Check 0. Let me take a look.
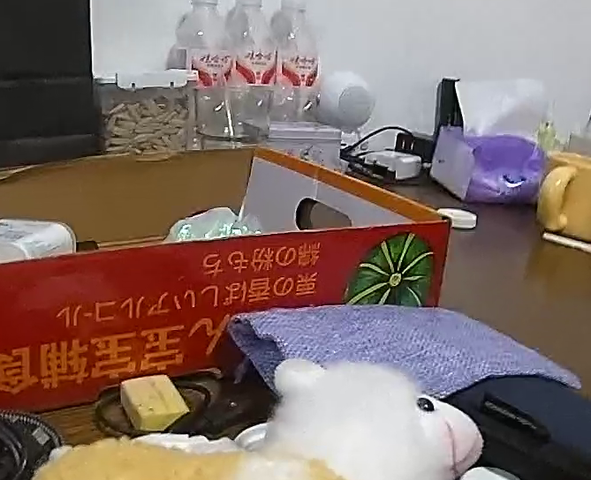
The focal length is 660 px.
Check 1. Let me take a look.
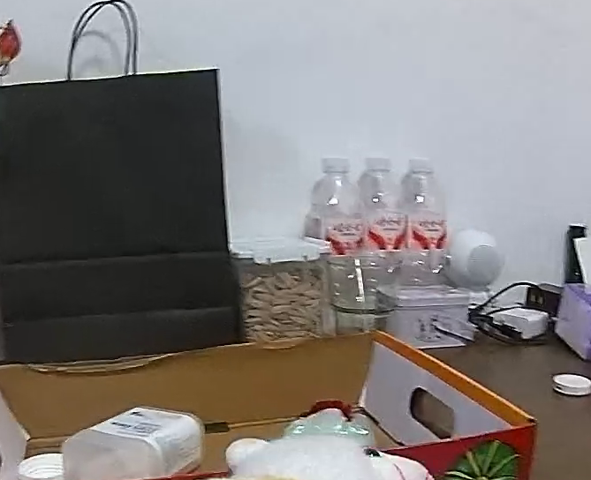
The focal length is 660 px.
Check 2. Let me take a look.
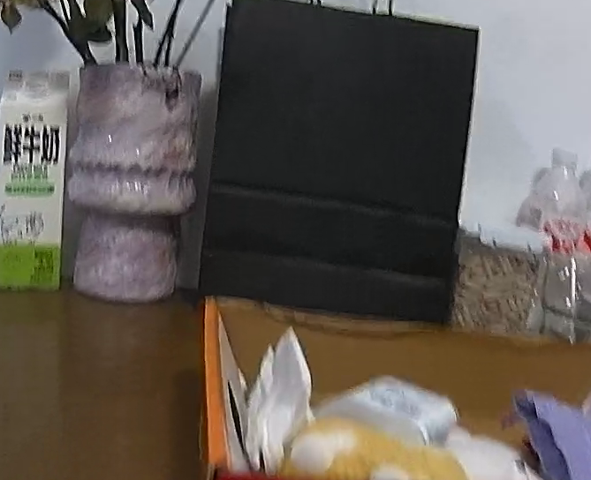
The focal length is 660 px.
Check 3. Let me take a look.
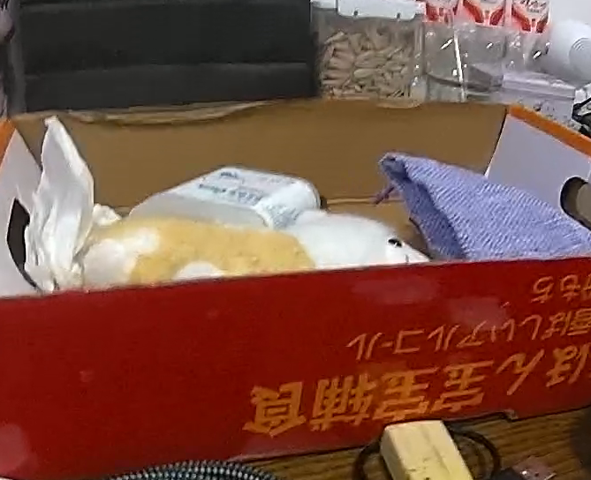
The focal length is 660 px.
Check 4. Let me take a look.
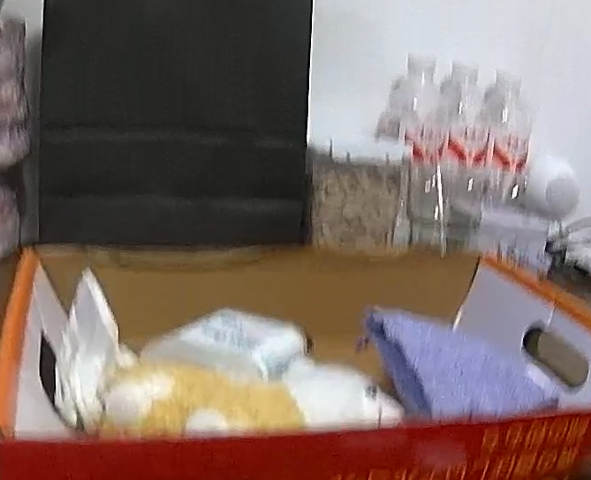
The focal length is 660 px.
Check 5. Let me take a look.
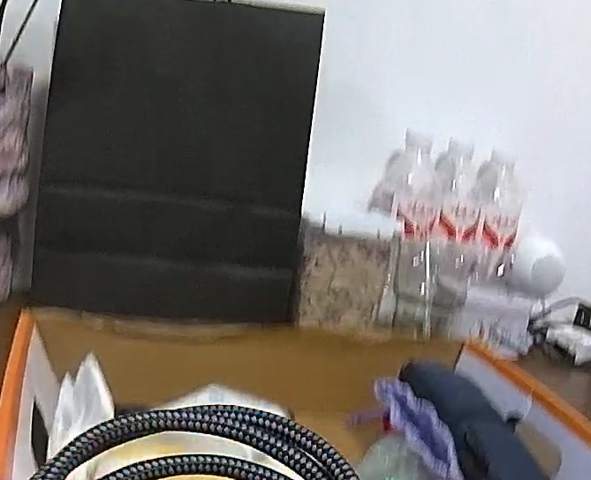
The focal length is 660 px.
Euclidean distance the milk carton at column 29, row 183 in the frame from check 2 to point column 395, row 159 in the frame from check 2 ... 371 mm.
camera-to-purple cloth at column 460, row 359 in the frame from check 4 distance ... 322 mm.
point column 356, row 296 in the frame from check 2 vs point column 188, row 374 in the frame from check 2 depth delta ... 177 mm.
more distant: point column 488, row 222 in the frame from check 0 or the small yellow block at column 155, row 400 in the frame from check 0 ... Point column 488, row 222 in the frame from check 0.
